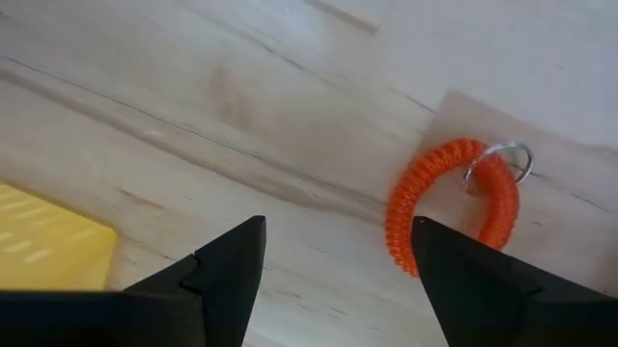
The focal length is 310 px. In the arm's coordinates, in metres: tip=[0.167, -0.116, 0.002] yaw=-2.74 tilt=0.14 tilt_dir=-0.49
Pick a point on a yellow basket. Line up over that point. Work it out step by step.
Yellow basket: at (56, 245)
Going straight down, the gripper lands at: (339, 208)
Offset right in the image ≈ -0.100 m
Offset up in the image ≈ -0.007 m
Image right, in the arm's axes = (cos(yaw), sin(yaw)) = (cos(-2.74), sin(-2.74)) = (-0.920, -0.391)
Image up, in the arm's axes = (-sin(yaw), cos(yaw)) = (0.391, -0.920)
Move = offset right * image right + offset up * image up = -0.100 * (-0.920, -0.391) + (-0.007) * (0.391, -0.920) = (0.089, 0.046) m
New position = tip + move = (0.167, -0.116) + (0.089, 0.046) = (0.256, -0.070) m
Distance to move = sqrt(0.089^2 + 0.046^2) = 0.100 m
Lined up already (within 0.02 m)? 0.100 >= 0.02, so no
